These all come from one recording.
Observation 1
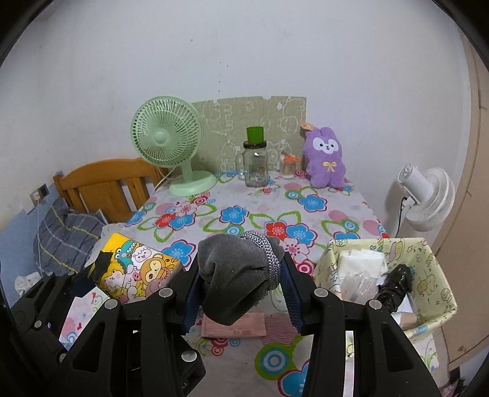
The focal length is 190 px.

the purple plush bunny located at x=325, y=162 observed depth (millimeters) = 541
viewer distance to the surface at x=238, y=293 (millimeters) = 89
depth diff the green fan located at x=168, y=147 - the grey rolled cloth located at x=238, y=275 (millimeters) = 375
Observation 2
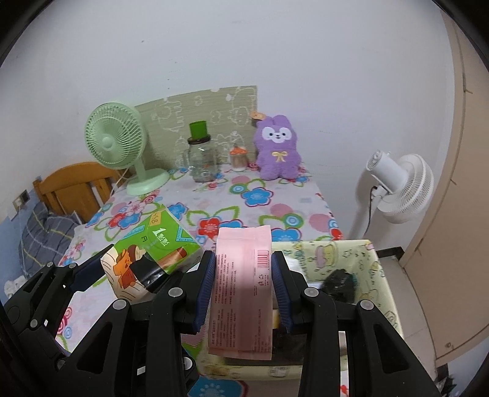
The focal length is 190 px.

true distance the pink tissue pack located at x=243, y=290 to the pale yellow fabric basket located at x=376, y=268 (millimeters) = 176
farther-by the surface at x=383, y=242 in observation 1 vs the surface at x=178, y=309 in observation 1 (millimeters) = 152
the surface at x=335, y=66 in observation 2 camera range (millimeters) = 454
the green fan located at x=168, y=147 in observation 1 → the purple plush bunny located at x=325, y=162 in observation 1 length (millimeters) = 470
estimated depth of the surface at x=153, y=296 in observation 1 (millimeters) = 73
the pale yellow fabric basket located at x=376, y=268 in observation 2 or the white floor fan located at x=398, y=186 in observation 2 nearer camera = pale yellow fabric basket
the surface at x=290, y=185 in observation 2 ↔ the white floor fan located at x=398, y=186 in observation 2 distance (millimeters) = 419
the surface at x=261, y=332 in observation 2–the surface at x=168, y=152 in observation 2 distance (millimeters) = 714
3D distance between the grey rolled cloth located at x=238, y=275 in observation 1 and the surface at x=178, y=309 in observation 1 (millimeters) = 33
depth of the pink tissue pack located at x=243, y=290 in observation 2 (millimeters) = 110
